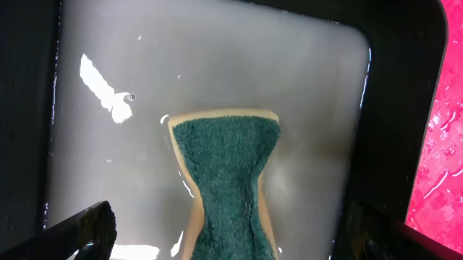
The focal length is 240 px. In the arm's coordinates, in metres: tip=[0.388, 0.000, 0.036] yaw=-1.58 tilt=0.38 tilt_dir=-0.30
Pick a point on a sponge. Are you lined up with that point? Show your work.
Sponge: pixel (224, 138)
Spot straight below the gripper: (225, 199)
Error right in the picture ~ -0.001 m
Error up in the picture ~ 0.029 m
Picture right, in the arm's axes = (cos(yaw), sin(yaw)) = (cos(-1.58), sin(-1.58)) = (-0.009, -1.000)
Picture up, in the arm's axes = (-sin(yaw), cos(yaw)) = (1.000, -0.009)
Move = error right * picture right + error up * picture up = -0.001 * (-0.009, -1.000) + 0.029 * (1.000, -0.009) = (0.029, 0.001) m
Goal = tip + move = (0.388, 0.000) + (0.029, 0.001) = (0.417, 0.001) m
Distance to move = sqrt(0.029**2 + 0.001**2) = 0.029 m
Lined up (within 0.02 m)? 0.029 >= 0.02, so no
